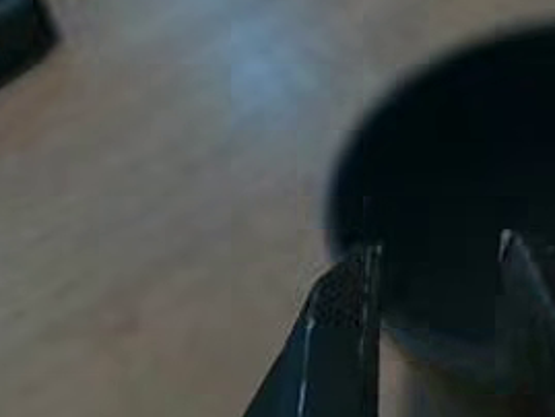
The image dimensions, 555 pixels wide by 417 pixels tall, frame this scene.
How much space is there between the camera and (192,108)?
0.345m

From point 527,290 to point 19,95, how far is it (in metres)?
0.353

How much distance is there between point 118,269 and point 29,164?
93 mm

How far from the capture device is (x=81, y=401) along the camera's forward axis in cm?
26.1

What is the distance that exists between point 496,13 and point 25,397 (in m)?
0.208

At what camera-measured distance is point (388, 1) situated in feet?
1.130

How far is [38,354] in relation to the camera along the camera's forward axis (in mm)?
281

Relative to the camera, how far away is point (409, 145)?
204 mm

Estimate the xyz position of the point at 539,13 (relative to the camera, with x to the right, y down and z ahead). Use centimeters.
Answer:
(9.6, -7.2, 30.2)

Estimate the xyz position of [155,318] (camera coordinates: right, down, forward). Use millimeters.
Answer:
(-36, 34, 271)

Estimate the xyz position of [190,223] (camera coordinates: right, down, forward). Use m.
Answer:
(-0.028, 0.005, 0.296)

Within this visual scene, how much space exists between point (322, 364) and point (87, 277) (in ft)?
0.748

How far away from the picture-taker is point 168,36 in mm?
393

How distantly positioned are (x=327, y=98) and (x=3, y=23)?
0.182m

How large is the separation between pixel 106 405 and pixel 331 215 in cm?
10.7

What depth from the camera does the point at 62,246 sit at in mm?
315

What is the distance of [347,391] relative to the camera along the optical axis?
77 millimetres

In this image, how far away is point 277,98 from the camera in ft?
1.074
